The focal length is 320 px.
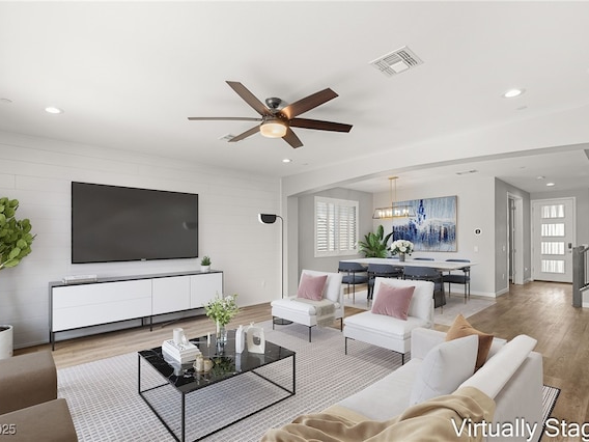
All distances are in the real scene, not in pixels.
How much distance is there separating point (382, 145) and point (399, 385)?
345 centimetres

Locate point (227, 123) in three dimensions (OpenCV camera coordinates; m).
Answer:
(-0.80, -1.16, 3.81)

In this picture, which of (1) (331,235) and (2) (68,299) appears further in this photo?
(1) (331,235)

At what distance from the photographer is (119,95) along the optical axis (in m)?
3.04

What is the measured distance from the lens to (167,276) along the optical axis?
16.2 feet

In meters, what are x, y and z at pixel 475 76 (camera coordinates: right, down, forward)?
(1.52, -1.22, 2.72)

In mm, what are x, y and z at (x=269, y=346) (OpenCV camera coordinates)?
(-250, 1220, 3125)

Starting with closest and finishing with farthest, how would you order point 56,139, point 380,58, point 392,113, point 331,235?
point 380,58, point 392,113, point 56,139, point 331,235

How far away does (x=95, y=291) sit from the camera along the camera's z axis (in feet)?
14.0

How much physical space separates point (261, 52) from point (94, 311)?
12.9 feet

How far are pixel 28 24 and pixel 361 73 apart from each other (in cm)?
235

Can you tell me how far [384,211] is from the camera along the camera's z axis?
7858 mm

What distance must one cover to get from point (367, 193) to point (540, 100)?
21.8 ft

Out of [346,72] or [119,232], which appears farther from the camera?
[119,232]

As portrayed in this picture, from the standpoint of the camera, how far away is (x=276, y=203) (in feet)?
23.3

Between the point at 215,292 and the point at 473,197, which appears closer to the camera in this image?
the point at 215,292

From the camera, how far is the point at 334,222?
28.5 feet

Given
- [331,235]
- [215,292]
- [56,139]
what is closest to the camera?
[56,139]

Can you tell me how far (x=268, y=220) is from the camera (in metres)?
5.66

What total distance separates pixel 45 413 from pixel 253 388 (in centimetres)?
165

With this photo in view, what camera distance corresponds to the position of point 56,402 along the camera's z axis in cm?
192

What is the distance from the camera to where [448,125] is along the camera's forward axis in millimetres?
3867

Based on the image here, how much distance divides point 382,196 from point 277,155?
17.7 ft
